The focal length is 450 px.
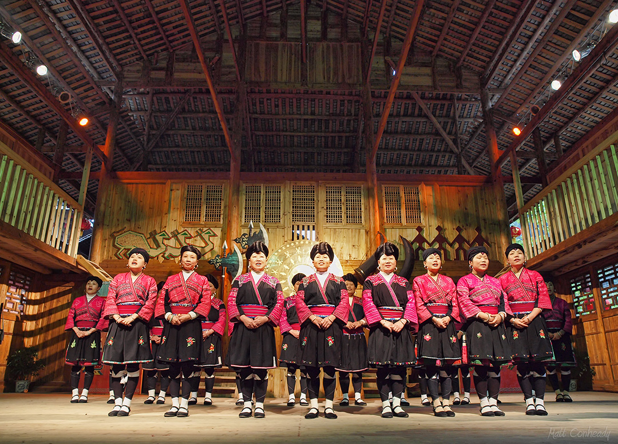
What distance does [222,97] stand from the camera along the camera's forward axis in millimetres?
10883

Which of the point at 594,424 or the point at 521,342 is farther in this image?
the point at 521,342

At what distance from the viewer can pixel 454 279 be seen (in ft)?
28.6

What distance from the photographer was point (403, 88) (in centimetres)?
1030

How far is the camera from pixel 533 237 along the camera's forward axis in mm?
8227

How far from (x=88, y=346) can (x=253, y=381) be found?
9.31 feet

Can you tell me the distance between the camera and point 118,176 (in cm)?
968

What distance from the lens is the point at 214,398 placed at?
6.50 metres

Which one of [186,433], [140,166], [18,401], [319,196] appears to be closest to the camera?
[186,433]

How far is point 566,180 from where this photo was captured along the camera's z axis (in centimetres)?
733

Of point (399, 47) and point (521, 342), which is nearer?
point (521, 342)

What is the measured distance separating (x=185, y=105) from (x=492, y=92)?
289 inches

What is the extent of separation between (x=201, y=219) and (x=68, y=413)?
229 inches

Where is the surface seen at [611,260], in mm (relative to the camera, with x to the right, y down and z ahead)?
(4915, 632, 7254)

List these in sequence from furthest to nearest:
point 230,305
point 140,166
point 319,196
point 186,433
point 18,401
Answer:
point 140,166 > point 319,196 > point 18,401 > point 230,305 > point 186,433

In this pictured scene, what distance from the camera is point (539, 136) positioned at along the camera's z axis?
980 centimetres

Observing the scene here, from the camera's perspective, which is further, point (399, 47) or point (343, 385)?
point (399, 47)

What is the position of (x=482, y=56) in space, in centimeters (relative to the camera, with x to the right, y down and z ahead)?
(390, -372, 1005)

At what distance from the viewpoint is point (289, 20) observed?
11.0 m

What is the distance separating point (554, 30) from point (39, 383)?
11.3 m

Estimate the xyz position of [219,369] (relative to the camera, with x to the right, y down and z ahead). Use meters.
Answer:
(-1.42, 2.33, 7.07)

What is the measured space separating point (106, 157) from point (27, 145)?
144cm

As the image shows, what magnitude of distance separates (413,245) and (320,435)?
7.01m
